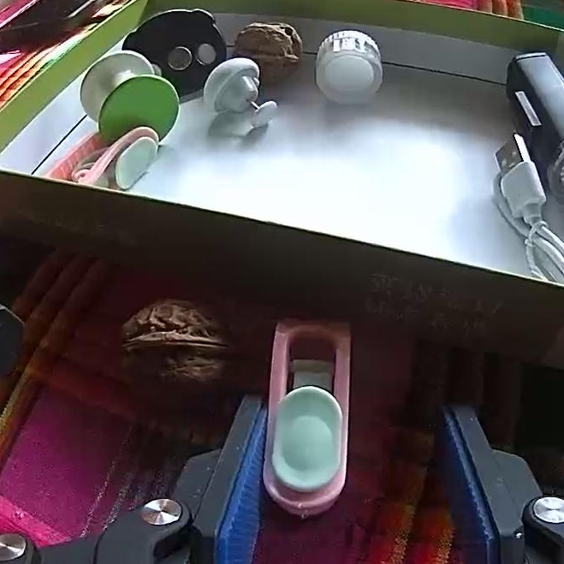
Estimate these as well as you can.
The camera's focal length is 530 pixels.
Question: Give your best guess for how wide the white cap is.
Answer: about 2.7 cm

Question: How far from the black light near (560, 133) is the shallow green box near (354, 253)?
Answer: about 9.3 cm

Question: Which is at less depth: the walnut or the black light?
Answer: the walnut

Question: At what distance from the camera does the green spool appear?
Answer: about 17.7 cm

